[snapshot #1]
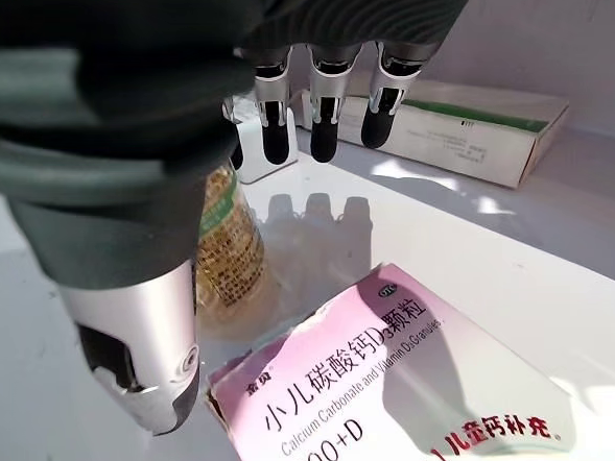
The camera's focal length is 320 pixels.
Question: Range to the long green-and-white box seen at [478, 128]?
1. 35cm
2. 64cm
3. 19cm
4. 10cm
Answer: 3.

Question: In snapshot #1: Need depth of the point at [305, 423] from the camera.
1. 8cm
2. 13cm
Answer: 1.

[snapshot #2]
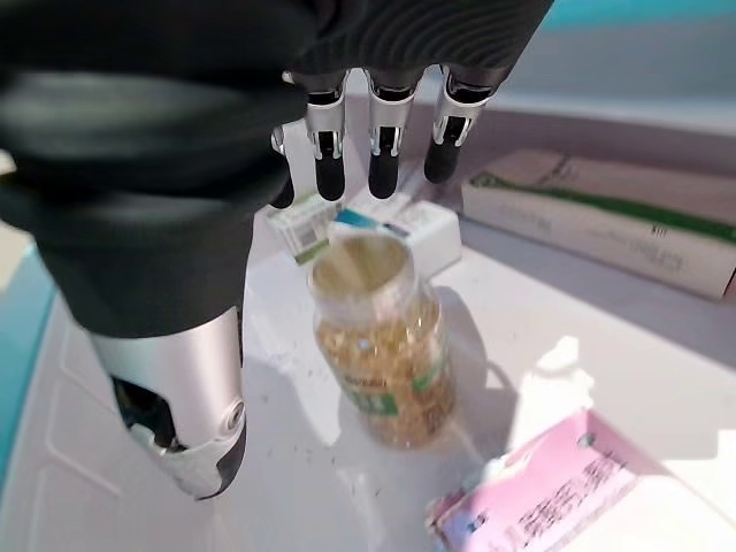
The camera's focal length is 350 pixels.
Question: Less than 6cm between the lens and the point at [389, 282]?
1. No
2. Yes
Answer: 1.

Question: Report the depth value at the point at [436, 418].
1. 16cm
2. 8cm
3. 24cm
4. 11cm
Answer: 1.

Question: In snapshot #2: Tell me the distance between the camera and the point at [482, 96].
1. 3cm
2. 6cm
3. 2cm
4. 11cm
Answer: 4.

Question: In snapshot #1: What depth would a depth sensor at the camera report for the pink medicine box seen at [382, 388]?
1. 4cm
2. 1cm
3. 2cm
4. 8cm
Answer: 4.

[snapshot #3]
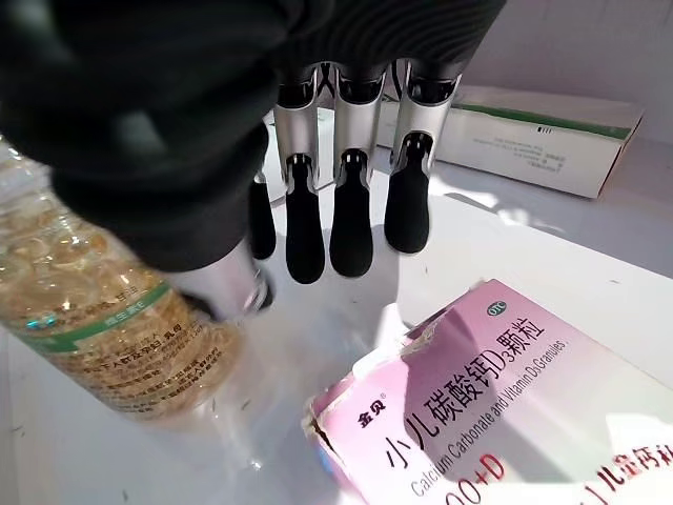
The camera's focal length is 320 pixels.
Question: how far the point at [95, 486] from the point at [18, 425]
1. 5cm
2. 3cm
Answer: 1.

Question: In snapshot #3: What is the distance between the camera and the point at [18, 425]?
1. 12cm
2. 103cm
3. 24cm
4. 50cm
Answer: 1.

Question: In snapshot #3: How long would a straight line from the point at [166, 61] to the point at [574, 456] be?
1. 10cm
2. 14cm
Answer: 1.

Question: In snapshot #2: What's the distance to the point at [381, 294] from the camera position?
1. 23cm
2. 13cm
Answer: 2.

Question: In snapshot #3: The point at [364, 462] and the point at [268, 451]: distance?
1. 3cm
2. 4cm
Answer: 2.

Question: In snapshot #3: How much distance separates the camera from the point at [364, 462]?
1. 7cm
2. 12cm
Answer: 1.

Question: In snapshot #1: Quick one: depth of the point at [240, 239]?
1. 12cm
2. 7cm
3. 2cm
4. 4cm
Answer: 1.

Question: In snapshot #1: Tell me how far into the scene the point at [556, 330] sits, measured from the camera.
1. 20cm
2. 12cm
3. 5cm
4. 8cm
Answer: 2.

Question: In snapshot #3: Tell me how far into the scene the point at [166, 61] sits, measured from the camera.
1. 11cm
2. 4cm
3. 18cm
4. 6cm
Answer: 2.

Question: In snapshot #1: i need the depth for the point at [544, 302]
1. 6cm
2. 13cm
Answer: 2.

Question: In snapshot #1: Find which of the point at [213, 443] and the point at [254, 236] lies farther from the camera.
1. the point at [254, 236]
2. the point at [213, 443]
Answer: 1.

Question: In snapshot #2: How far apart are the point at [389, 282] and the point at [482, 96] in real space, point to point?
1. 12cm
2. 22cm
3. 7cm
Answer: 3.

